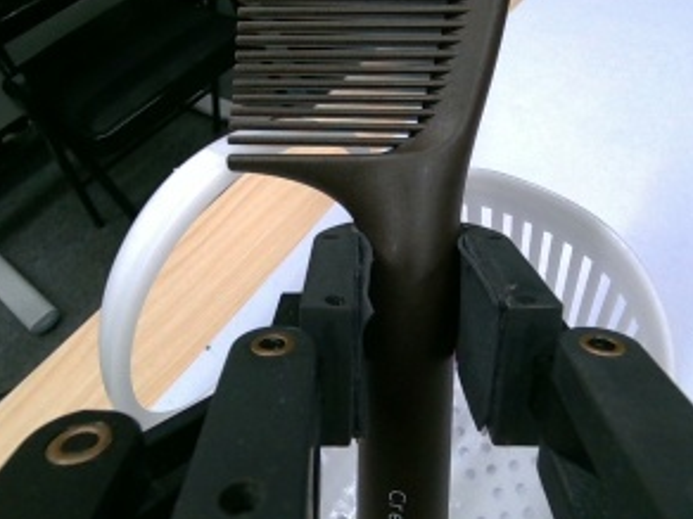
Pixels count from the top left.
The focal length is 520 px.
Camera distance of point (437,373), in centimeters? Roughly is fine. 10 centimeters.
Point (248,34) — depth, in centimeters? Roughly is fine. 10 centimeters.
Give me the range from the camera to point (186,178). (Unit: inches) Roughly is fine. 4 inches.
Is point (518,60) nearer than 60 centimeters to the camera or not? Yes.
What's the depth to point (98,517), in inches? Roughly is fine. 2 inches.
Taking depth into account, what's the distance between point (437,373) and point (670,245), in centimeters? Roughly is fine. 19 centimeters.
